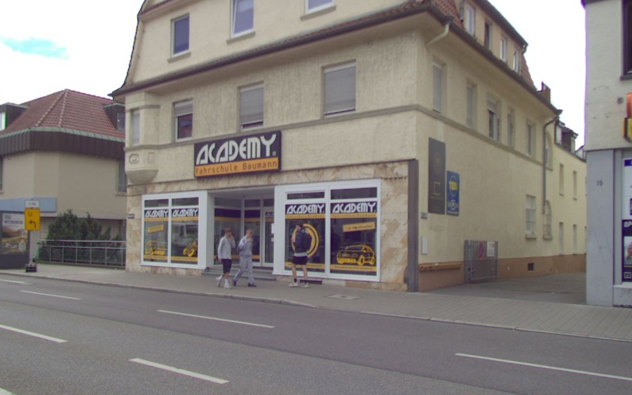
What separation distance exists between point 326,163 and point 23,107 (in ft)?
112

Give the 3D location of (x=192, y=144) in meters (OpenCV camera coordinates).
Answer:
(-4.48, -1.85, 19.10)

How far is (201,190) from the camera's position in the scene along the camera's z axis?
1870 centimetres

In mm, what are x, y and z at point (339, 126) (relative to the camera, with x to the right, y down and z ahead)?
(656, -1964, 15603)

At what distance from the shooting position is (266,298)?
42.5 ft

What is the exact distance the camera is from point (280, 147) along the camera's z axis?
1671 centimetres

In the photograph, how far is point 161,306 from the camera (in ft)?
37.3

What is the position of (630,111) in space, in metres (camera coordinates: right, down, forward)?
(6.16, -1.64, 11.35)

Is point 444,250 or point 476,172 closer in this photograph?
point 444,250

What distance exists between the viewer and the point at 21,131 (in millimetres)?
34083

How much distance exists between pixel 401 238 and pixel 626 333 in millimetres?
5957

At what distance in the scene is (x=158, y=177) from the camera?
66.2 ft

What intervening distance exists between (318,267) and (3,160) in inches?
1144

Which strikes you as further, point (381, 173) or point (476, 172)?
point (476, 172)

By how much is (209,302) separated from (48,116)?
90.0 feet

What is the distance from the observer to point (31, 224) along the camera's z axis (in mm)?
21279

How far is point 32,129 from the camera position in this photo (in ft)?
108

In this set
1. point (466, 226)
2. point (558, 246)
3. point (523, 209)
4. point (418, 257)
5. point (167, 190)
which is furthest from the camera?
point (558, 246)

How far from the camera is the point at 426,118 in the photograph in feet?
48.4

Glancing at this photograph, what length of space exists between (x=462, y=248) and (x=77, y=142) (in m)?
26.5

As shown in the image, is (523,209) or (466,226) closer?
(466,226)

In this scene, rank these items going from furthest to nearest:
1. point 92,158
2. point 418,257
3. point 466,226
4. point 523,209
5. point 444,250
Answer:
1. point 92,158
2. point 523,209
3. point 466,226
4. point 444,250
5. point 418,257

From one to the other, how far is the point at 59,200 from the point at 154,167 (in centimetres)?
1604
